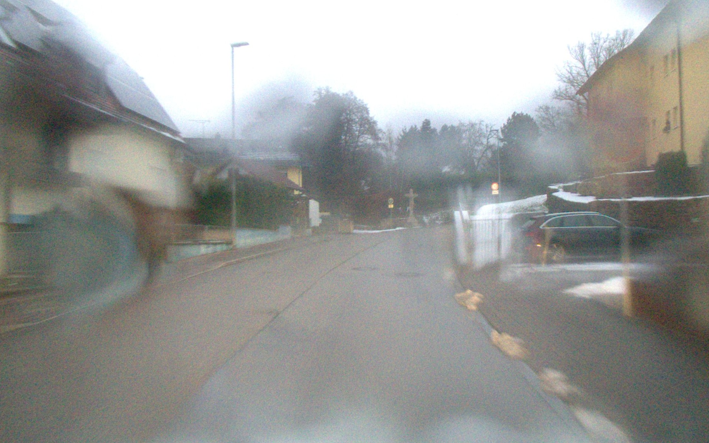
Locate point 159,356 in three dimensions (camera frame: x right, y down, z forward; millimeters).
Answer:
(-2138, 1409, 6792)

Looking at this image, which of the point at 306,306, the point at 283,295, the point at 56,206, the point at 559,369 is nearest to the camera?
the point at 559,369

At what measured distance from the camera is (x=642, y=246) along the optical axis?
1840cm

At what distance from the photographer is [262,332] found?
8122 millimetres

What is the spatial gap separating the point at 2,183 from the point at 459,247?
16.9 metres

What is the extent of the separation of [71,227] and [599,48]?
11.7 metres

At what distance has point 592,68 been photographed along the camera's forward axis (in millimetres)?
9143

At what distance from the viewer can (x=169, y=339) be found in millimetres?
7669

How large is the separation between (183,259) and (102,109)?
220 inches

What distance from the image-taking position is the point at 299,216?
122 ft

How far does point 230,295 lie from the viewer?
38.9ft

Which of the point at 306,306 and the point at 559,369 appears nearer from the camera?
the point at 559,369

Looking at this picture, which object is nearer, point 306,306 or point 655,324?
point 655,324

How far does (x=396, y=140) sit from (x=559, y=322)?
7013cm

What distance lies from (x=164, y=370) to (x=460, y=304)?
590cm

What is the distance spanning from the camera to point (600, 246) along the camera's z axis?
18.4 meters

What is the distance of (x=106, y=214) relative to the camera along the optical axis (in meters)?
19.9

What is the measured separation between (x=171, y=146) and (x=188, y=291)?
13.9 metres

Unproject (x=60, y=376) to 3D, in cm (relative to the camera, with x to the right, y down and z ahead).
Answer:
(-285, 143, 601)

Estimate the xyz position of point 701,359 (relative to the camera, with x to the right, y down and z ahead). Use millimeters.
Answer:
(3475, 1321, 6195)

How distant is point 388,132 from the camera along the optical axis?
79542 millimetres

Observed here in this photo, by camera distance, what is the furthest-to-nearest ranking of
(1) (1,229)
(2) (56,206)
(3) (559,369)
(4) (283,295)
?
(2) (56,206)
(1) (1,229)
(4) (283,295)
(3) (559,369)

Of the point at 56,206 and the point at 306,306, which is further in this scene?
the point at 56,206
